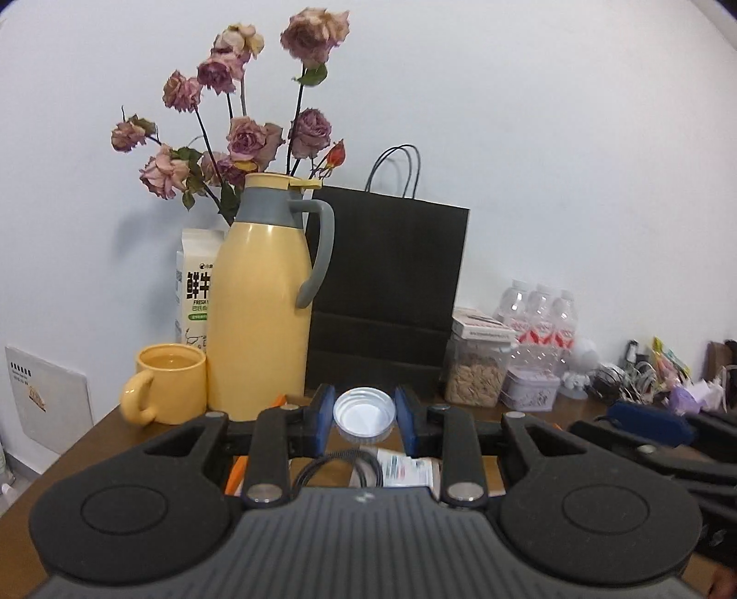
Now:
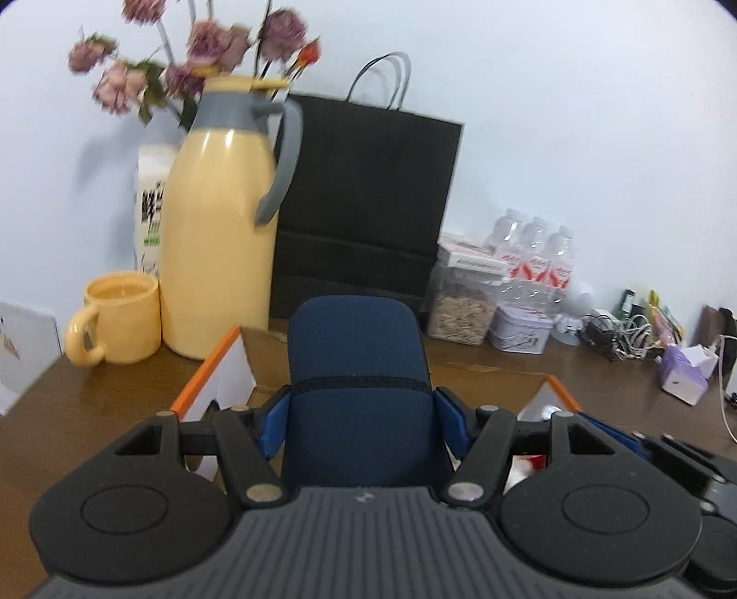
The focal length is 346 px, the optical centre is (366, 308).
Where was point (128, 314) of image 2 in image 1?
[180, 381]
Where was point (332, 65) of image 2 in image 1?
[352, 156]
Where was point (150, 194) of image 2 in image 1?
[194, 273]
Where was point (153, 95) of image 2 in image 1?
[196, 183]
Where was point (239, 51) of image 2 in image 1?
[273, 148]
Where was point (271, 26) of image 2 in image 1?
[300, 125]
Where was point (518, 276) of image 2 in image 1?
[526, 341]
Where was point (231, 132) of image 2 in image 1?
[272, 225]
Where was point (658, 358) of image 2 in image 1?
[664, 400]
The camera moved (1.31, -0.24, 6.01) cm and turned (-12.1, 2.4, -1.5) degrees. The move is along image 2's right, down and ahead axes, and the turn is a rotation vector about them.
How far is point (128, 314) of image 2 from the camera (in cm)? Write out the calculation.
Match in image 1: (180, 381)
Lens distortion: too large to triangulate
Depth by eye ≈ 30.3 cm
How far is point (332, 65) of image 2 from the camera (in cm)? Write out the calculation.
Match in image 1: (352, 156)
Lens distortion: too large to triangulate
Depth by eye ≈ 47.1 cm
